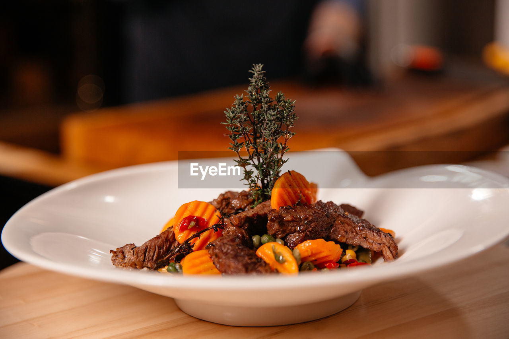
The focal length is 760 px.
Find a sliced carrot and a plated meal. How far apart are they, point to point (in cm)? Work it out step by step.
Sliced carrot: at (198, 226), depth ≈ 43.9 cm
Plated meal: at (263, 211), depth ≈ 43.6 cm
Gap in the image plane ≈ 3.8 cm
Depth gap = 43.9 − 43.6 = 0.3 cm
Total distance = √(gap in the image plane² + depth gap²) = √(3.8² + 0.3²) = 3.8 cm
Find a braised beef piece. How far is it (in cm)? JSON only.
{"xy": [329, 227], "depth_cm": 43.9}
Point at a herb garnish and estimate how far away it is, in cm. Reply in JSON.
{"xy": [260, 134], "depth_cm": 44.2}
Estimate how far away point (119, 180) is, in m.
0.527
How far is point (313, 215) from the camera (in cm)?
42.9
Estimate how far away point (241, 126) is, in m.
0.432
